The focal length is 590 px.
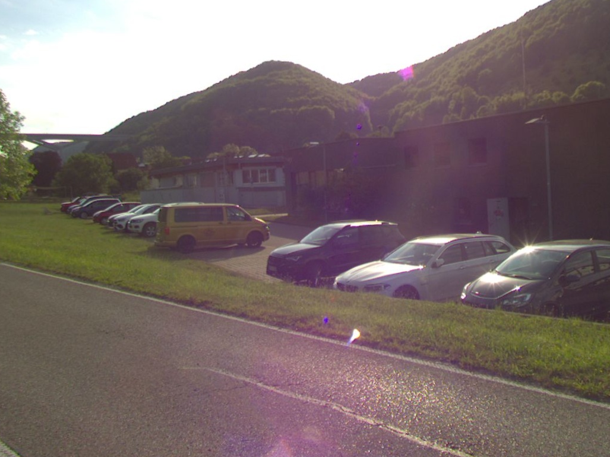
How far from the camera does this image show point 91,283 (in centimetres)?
1003

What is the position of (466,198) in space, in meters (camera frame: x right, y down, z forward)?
(7.84, -1.42, 28.19)

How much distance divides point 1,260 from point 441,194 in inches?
839

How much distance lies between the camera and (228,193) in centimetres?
6405

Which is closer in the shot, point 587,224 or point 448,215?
point 587,224

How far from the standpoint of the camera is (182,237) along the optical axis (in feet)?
81.1

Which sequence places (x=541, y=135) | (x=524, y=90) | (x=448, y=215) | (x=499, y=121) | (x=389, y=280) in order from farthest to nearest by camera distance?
(x=524, y=90), (x=448, y=215), (x=499, y=121), (x=541, y=135), (x=389, y=280)

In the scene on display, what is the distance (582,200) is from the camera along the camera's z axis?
73.6 feet

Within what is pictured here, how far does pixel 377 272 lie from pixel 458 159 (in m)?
17.5

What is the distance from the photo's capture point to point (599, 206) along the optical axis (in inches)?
860

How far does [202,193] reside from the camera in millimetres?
71686

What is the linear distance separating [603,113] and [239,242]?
1542cm

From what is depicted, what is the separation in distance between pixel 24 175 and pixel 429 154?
79.6ft

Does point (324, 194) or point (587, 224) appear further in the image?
point (324, 194)

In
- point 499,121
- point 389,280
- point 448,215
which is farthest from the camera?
point 448,215

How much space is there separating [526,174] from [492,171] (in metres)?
1.93

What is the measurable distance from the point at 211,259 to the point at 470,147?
13.2 m

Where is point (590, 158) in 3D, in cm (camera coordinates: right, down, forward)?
(1099, -261, 2195)

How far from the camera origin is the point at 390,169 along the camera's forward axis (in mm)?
33307

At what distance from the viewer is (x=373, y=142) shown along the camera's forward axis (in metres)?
36.4

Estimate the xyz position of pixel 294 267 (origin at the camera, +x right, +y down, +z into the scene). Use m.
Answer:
(-0.23, 0.99, 15.87)

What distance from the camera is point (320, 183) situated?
4168 centimetres

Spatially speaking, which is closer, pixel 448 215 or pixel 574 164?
pixel 574 164
